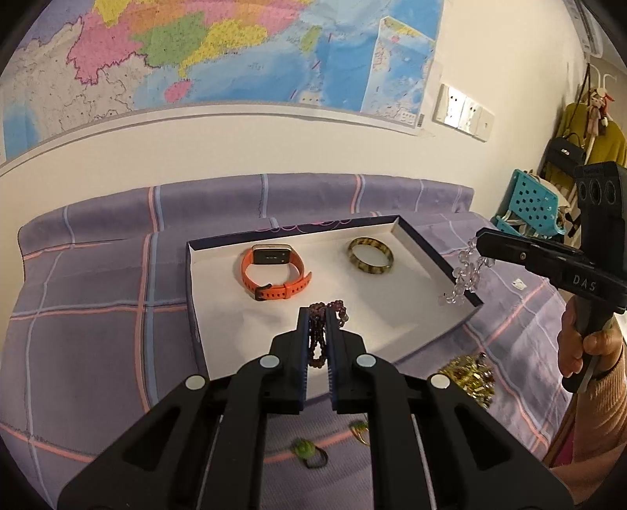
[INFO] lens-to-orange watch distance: 25.6 centimetres.
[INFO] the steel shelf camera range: No steel shelf in view.
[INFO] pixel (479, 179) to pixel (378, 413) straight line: 75.9 centimetres.
